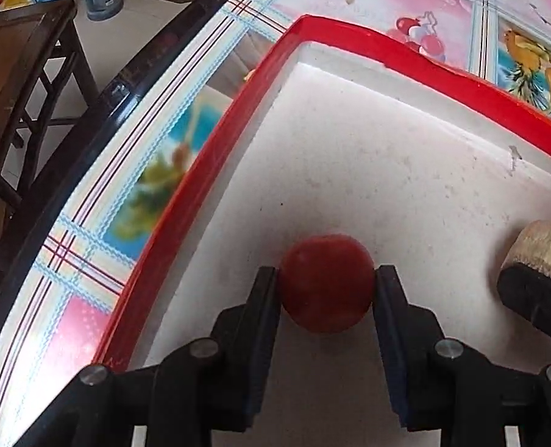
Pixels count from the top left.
So how far away from us is the surface at 46,108 in this picture in inches?
Answer: 23.1
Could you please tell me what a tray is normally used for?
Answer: A tray is normally used for holding or carrying items such as food and dishes.
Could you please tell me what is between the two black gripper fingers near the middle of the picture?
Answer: It is a smooth, round red object that looks like a small tomato or a ball.
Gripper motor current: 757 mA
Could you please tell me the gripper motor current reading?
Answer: 757 mA
Please determine how far apart the red fruit at 326,283 and the point at 549,251 are. Report lengths in inches.
Answer: 3.3
The tray at 458,78 or the red fruit at 326,283, which one's closer?
Answer: red fruit
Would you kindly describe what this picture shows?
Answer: A black two-fingered gripper is holding a round red object over a white tray with a red rim, which rests on a colourful fruit-patterned covering, with a brownish object partly visible at the right.
Along the viewing direction, how far away is the point at 549,251 in inches?
Answer: 4.4
